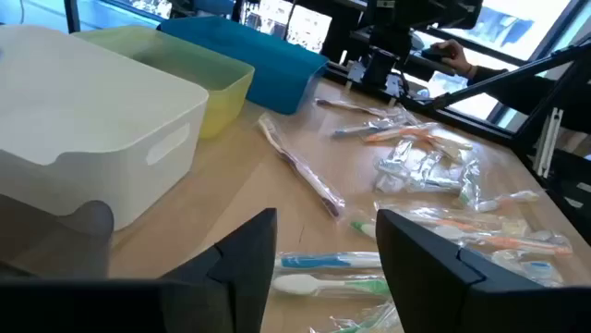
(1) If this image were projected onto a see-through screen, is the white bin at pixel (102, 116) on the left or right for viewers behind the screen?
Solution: Right.
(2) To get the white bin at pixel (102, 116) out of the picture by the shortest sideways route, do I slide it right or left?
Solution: Left.
